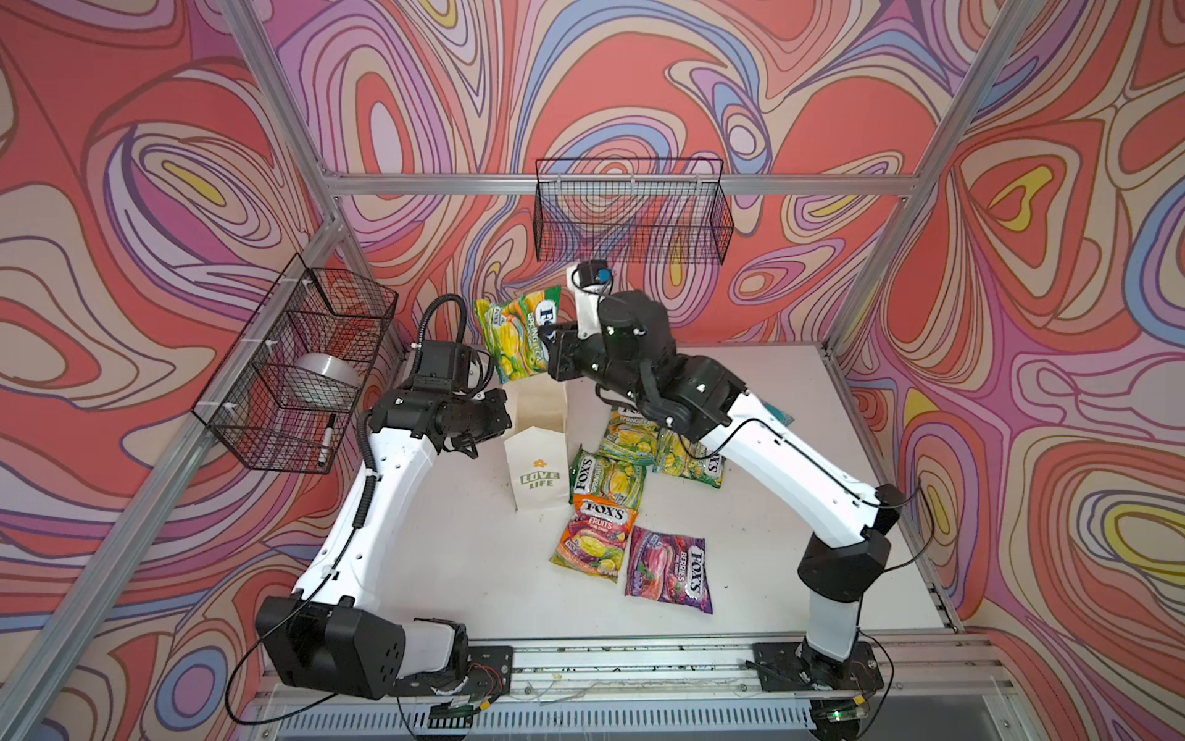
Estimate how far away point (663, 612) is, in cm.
80.9
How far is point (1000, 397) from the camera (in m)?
0.75
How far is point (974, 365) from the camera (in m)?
0.80
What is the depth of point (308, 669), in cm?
41.6
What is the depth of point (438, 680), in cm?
67.7
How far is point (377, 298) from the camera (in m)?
0.88
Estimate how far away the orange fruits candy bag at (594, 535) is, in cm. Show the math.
Edge pixels: (583, 570), (606, 500)
True size: about 13.4 cm
Size in the image = sqrt((606 - 583)^2 + (570 - 500)^2) = 74 px
Focal length: about 450 px
Distance from the camera = focal length * true size / size in the image = 450 * 13.4 / 74 = 81.5 cm
